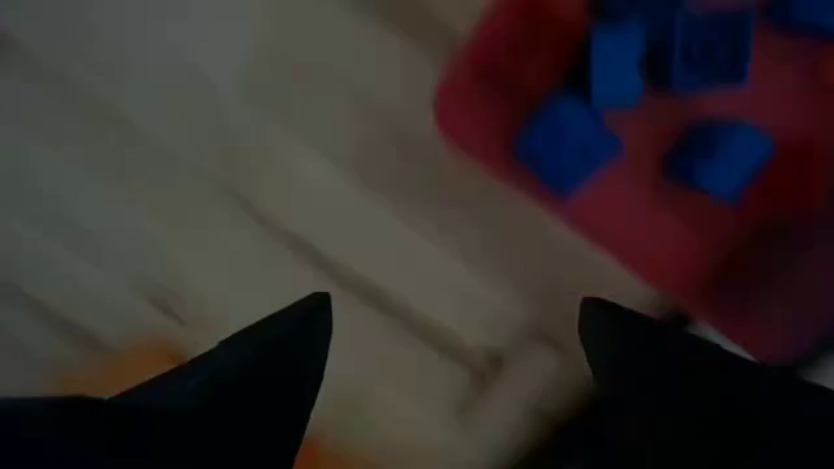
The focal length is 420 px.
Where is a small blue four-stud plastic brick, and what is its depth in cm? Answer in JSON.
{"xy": [722, 151], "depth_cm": 18.7}
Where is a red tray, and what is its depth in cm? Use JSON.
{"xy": [734, 259], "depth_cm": 22.6}
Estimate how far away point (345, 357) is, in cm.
26.1
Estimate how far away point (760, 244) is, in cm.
22.0
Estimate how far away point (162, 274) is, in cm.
25.2
